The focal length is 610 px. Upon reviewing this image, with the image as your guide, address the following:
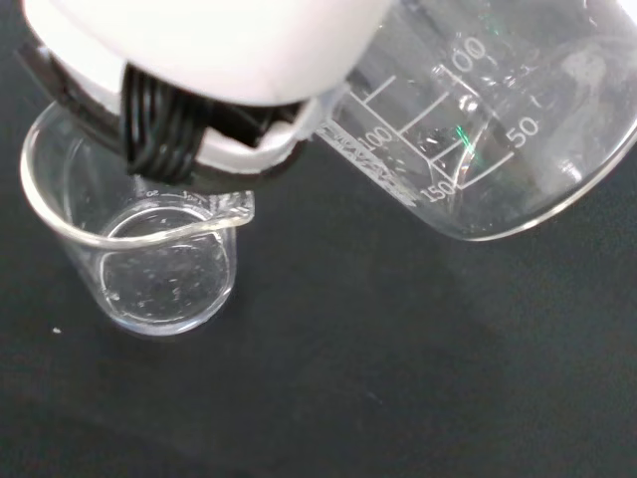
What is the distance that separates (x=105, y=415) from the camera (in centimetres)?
25.5

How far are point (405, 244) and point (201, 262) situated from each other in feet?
0.335

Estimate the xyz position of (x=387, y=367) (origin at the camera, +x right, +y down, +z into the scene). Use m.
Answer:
(0.030, 0.059, 0.280)

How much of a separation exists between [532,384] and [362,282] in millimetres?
92

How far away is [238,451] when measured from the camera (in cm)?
25.6

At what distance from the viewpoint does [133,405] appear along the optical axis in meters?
0.258

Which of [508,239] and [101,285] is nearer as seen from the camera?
[101,285]

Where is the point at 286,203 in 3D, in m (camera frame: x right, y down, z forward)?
(-0.018, -0.019, 0.311)

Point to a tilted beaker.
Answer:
(498, 130)

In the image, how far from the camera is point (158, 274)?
0.282 metres

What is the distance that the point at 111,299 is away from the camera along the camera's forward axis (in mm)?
275

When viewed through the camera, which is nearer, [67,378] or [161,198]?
[67,378]

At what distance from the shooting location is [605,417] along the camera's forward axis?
0.283 meters

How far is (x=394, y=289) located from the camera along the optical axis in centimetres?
29.8

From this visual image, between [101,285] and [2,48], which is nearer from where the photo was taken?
[101,285]

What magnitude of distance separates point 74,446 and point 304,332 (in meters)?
0.106

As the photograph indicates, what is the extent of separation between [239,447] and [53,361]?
0.088 m

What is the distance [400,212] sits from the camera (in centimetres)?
31.7
